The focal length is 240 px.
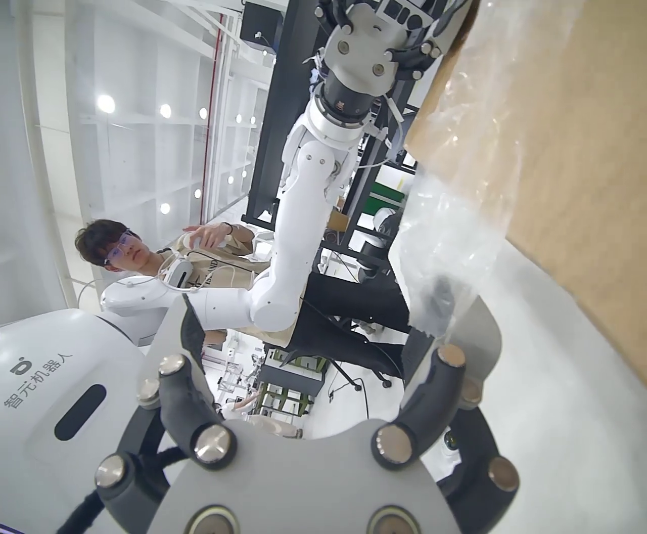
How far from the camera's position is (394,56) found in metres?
0.210

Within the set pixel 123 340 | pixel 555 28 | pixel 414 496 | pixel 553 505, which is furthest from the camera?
pixel 123 340

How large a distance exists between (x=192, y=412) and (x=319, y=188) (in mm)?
334

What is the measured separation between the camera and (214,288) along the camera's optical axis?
20.64 inches

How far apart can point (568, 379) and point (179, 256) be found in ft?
3.429

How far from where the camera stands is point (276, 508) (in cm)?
4.7

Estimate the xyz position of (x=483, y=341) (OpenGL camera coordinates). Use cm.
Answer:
(5.4, -2.5, -7.8)

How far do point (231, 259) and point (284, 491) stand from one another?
0.968 meters

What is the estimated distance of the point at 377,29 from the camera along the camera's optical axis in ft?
0.668

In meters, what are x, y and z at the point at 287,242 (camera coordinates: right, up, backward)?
(-0.052, 0.037, -0.421)

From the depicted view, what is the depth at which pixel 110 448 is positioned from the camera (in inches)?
10.88

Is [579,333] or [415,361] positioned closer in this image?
[415,361]

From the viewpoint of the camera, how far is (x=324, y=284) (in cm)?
105.6

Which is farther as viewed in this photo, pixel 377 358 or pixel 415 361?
pixel 377 358

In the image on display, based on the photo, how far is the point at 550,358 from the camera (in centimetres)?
20.1

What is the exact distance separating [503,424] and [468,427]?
0.745 feet

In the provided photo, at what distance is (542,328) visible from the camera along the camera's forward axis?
217 mm

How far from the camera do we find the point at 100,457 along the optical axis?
264mm

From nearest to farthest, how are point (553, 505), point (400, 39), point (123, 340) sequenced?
point (553, 505), point (400, 39), point (123, 340)

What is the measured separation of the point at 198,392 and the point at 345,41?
288 millimetres

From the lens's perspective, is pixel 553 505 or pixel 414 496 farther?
pixel 553 505

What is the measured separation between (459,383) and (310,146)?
32.8cm

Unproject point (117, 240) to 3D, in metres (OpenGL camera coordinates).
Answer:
(-0.750, 0.094, -0.887)
